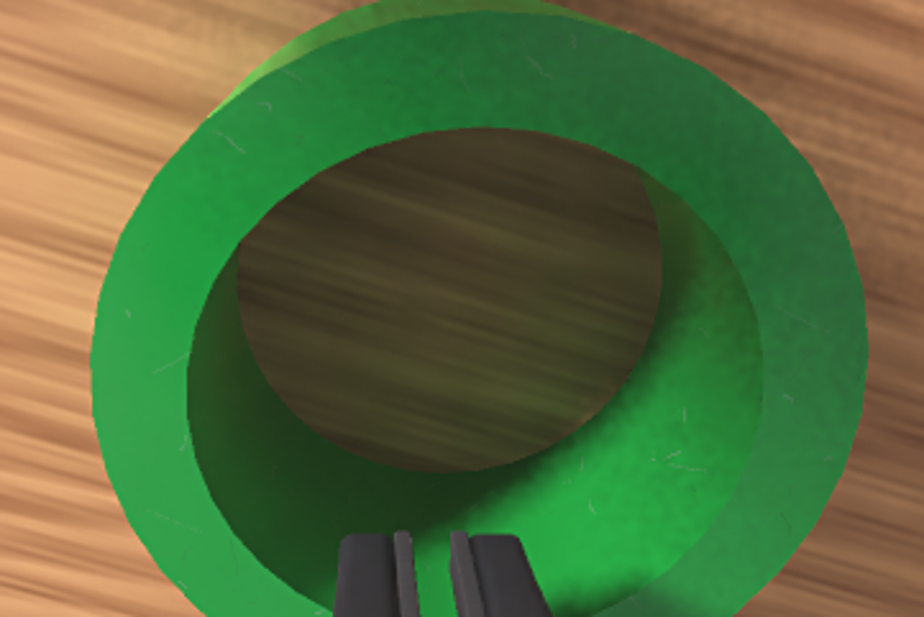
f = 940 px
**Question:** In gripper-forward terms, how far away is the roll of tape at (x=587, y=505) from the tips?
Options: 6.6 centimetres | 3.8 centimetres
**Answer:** 3.8 centimetres

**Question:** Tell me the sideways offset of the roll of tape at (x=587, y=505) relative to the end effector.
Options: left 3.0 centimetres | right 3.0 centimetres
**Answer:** right 3.0 centimetres

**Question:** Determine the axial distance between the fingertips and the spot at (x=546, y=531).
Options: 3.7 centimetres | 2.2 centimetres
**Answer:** 3.7 centimetres

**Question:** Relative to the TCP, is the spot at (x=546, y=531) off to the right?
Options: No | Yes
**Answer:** Yes

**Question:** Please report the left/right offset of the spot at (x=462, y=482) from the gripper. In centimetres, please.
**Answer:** Right 1.2 centimetres.

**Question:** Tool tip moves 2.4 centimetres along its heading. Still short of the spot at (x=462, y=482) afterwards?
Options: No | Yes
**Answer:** Yes

